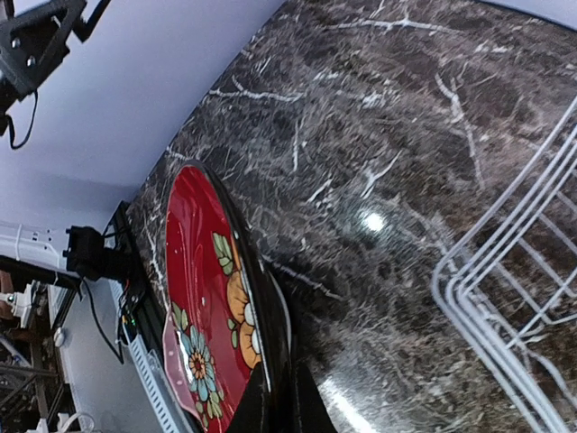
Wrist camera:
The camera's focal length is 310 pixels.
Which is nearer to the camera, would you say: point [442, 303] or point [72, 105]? Point [442, 303]
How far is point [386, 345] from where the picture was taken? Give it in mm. Approximately 274mm
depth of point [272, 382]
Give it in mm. Approximately 70mm
